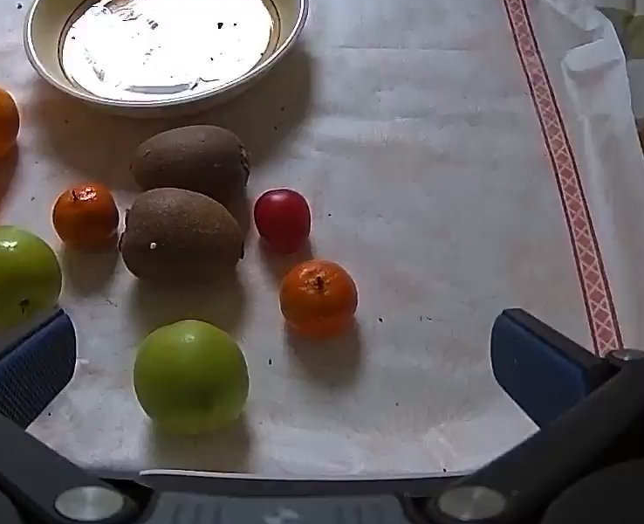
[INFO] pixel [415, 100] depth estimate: 42.2 centimetres
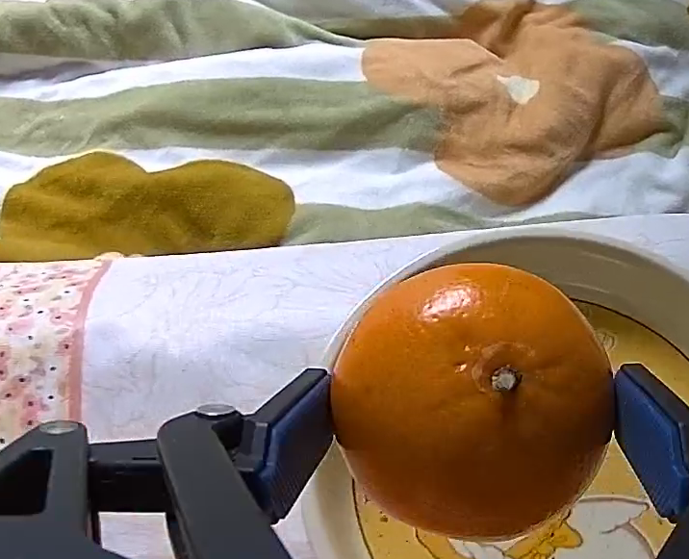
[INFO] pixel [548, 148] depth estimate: 59.7 centimetres
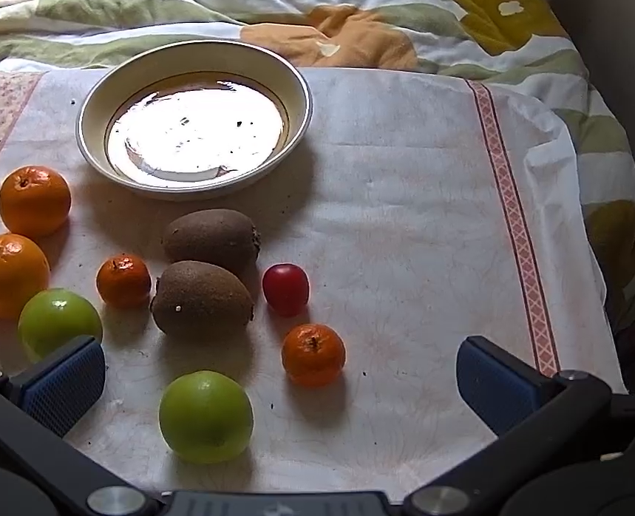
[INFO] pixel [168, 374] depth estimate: 34.0 centimetres
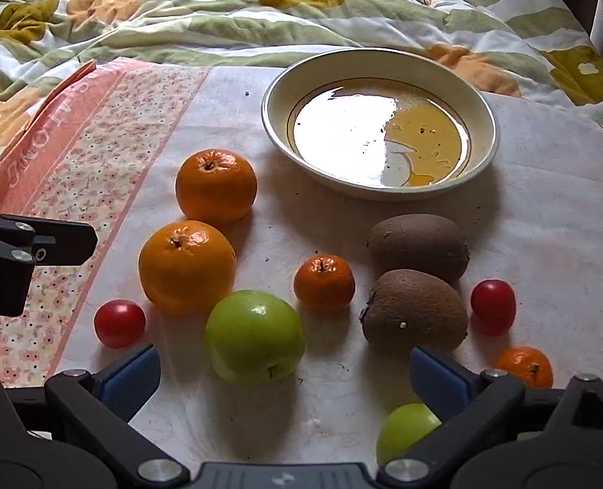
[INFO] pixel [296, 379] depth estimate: 23.9 centimetres
